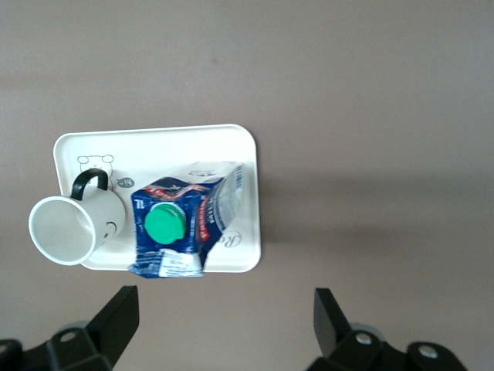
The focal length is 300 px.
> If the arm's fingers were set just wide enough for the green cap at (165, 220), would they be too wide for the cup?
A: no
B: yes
A
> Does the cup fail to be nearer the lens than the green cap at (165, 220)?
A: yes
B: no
A
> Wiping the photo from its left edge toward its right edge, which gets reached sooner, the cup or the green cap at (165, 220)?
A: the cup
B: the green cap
A
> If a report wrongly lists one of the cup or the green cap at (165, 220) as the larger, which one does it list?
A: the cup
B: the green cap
B
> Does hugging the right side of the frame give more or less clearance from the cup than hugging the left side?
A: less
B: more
B
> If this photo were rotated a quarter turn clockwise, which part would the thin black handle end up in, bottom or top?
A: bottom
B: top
B
